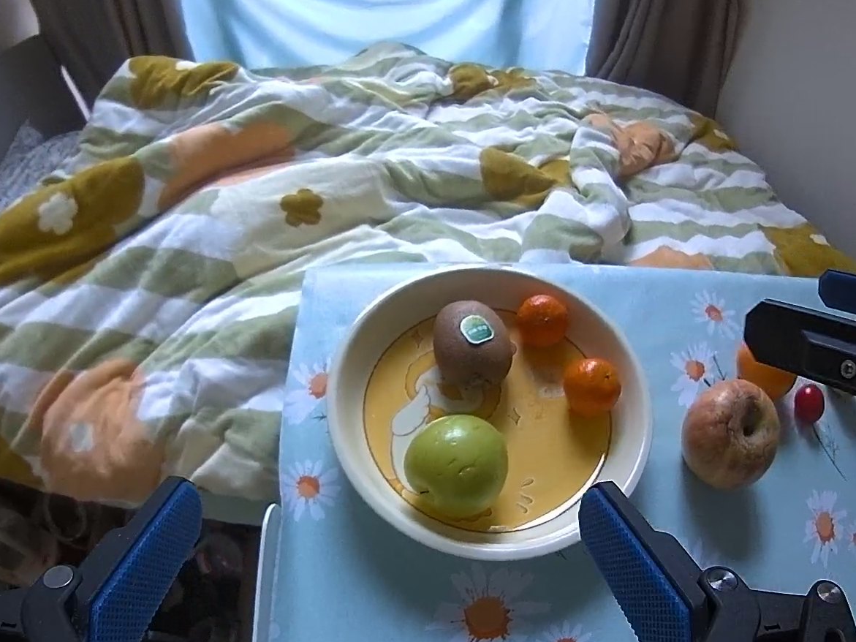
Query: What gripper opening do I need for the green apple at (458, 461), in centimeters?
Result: I'd put it at 5.2 cm.
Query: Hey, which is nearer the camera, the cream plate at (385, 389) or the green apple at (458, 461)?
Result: The green apple.
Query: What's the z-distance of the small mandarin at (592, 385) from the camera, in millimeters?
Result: I'd estimate 252 mm.
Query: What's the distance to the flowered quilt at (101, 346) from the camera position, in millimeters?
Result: Depth: 547 mm.
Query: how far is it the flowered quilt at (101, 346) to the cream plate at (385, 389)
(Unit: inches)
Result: Estimated: 19.1 in.
